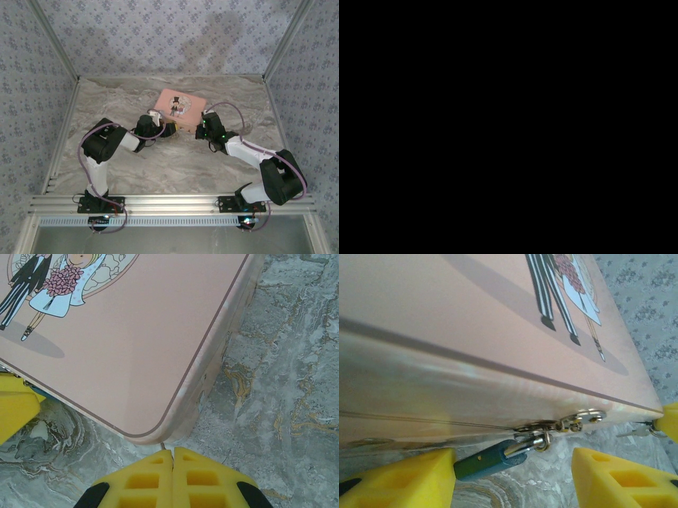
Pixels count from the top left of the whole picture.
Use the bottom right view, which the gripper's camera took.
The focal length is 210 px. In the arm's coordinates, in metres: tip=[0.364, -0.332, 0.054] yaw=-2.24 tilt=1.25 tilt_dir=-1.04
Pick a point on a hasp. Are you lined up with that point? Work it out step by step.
Hasp: at (574, 425)
Going straight down, the gripper lands at: (511, 457)
Offset right in the picture ≈ 0.002 m
Offset up in the picture ≈ 0.007 m
Picture right, in the arm's axes = (cos(yaw), sin(yaw)) = (cos(-2.24), sin(-2.24)) = (-0.620, -0.784)
Picture up, in the arm's axes = (-sin(yaw), cos(yaw)) = (0.784, -0.620)
Move = offset right · picture right + offset up · picture up = 0.002 · (-0.620, -0.784) + 0.007 · (0.784, -0.620) = (0.004, -0.006) m
Goal = tip + move = (0.364, -0.332) + (0.004, -0.006) = (0.368, -0.338) m
Distance to move = √(0.004² + (-0.006)²) = 0.007 m
Lined up (within 0.02 m)? 0.007 < 0.02, so yes
